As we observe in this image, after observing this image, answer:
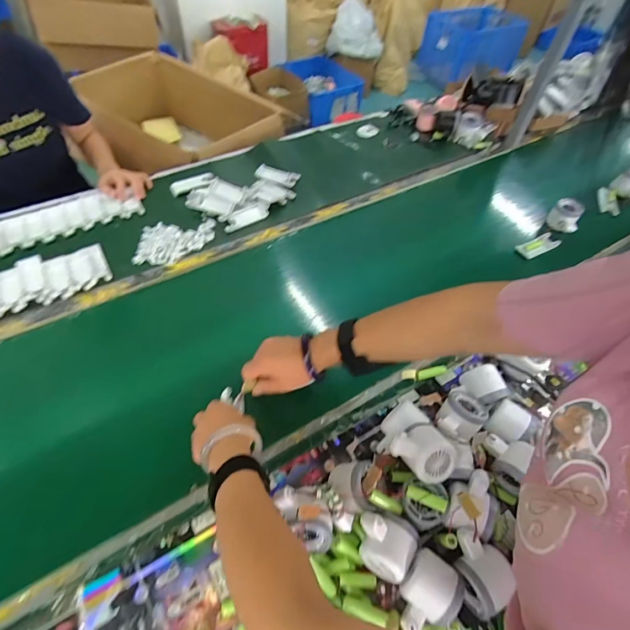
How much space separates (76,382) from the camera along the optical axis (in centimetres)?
67.5

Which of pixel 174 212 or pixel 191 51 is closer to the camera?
pixel 174 212

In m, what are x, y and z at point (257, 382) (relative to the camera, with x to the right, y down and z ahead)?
(-0.080, 0.093, 0.527)

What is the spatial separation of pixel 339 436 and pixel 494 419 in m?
0.226

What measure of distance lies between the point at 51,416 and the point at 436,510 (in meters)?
0.624

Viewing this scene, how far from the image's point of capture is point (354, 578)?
17.39 inches

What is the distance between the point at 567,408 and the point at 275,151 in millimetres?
981

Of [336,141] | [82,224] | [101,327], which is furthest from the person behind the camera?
[336,141]

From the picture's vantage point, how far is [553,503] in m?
0.263

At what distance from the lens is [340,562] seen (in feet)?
1.488

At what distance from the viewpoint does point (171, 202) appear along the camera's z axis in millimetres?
921

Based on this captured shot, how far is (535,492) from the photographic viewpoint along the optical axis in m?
0.290

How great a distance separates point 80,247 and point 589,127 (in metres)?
1.637

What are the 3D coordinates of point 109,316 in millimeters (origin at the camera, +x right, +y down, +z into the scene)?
(-391, 3, 720)

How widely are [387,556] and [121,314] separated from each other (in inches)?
24.10

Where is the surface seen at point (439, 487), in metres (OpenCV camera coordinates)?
(0.157, 0.218, 0.478)

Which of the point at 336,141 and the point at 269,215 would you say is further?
the point at 336,141

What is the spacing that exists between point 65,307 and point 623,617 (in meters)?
0.819

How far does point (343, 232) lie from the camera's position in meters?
0.922

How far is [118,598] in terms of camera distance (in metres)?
0.435

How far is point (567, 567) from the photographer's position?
22.1 centimetres

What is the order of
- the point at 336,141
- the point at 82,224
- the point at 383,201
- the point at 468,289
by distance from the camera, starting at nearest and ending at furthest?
the point at 468,289 → the point at 82,224 → the point at 383,201 → the point at 336,141

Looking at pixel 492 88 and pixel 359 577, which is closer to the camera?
pixel 359 577
